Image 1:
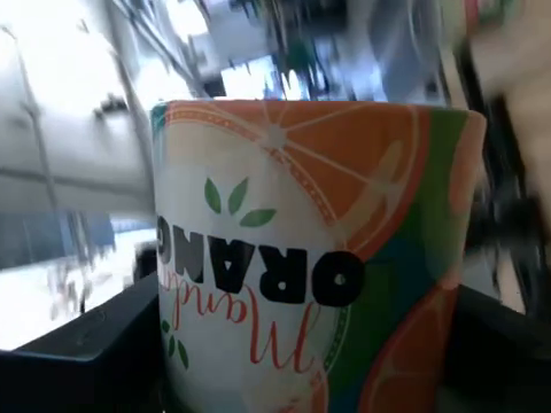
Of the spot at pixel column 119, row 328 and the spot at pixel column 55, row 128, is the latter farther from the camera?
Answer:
yes
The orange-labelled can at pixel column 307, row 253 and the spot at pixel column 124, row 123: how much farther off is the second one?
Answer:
The spot at pixel column 124, row 123 is 3.47 m farther back.
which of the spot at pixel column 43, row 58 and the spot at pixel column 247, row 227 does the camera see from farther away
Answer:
The spot at pixel column 43, row 58 lies farther out.
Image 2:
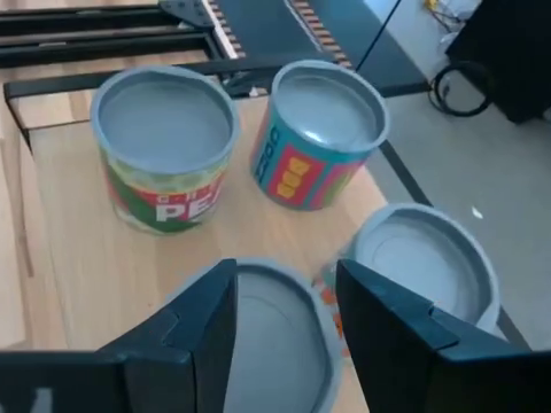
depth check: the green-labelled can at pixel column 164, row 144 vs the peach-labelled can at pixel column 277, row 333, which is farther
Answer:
The more distant is the green-labelled can.
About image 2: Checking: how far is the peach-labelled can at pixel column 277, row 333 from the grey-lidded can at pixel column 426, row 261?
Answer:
The distance is about 0.08 m.
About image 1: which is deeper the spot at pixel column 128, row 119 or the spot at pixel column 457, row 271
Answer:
The spot at pixel column 128, row 119, it's more distant.
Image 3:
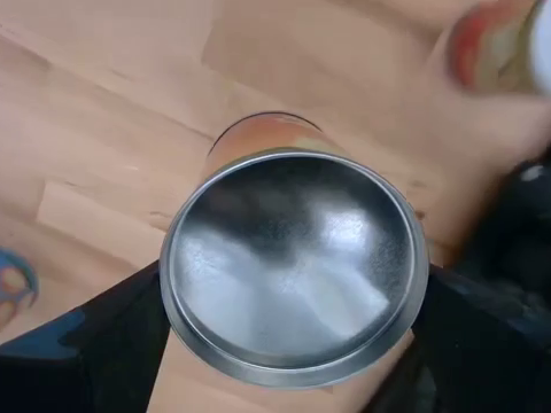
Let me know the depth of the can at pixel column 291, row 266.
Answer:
Close to 0.10 m.
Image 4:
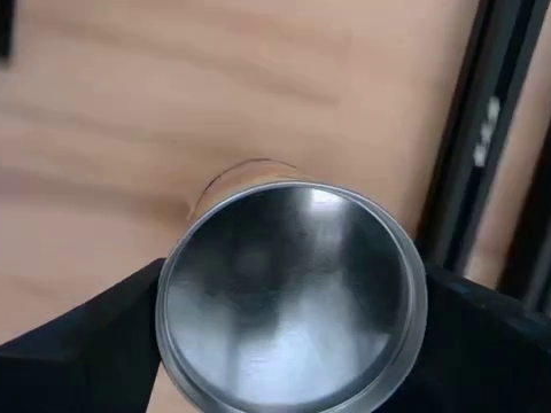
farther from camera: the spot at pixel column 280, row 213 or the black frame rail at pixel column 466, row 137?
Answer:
The black frame rail at pixel column 466, row 137 is more distant.
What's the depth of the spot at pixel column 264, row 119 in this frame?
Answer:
The depth is 0.19 m.
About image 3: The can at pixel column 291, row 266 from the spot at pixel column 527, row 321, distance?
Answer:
Just about 0.05 m.
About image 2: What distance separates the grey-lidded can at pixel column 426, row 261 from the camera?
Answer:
Maybe 0.17 m.
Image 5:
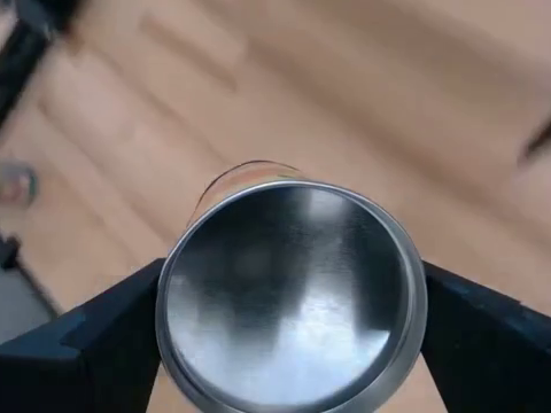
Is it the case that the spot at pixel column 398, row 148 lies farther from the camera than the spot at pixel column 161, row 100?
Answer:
no
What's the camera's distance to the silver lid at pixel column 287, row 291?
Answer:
0.09 m from the camera.
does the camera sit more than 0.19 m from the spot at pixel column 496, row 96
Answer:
yes
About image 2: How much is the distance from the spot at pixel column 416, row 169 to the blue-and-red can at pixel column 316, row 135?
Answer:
About 1.69 m, straight-line.
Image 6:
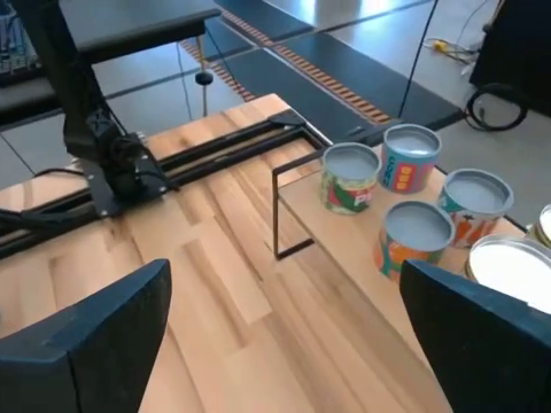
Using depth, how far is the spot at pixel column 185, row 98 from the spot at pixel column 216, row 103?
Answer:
Somewhere around 0.29 m.
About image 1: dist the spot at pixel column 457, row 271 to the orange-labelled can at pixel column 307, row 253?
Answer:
My estimate is 0.03 m.
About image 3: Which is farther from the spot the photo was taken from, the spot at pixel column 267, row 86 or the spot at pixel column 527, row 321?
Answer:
The spot at pixel column 267, row 86 is the more distant one.
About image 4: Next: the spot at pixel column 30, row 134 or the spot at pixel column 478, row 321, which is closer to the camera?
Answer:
Looks like the spot at pixel column 478, row 321.
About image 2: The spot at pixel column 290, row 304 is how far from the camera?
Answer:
Looks like 0.14 m.
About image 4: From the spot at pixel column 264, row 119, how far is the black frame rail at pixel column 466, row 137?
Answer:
Estimated: 0.10 m.
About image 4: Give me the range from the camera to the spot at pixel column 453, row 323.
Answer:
The depth is 0.08 m.
